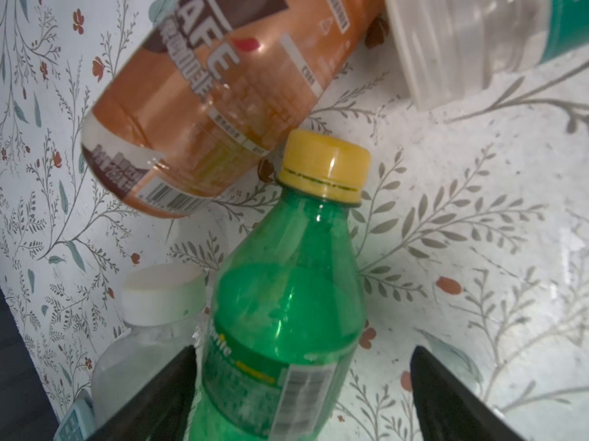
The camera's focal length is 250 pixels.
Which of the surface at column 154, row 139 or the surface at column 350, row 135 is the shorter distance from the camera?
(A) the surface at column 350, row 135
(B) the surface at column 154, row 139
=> B
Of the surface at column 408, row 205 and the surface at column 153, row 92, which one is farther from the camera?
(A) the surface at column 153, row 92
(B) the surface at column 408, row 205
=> B
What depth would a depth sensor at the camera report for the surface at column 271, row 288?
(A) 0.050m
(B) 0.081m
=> B
